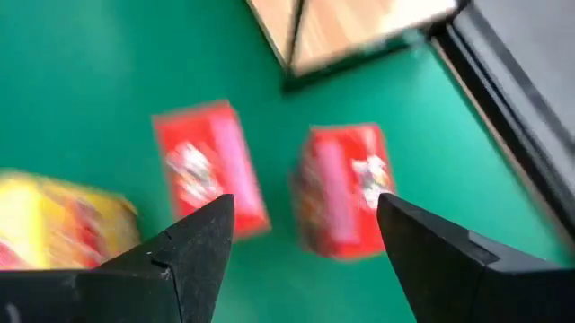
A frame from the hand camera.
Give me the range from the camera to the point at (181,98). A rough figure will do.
12 in
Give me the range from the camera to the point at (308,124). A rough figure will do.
12 in
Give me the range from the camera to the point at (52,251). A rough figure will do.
6 in
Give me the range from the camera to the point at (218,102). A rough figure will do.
12 in
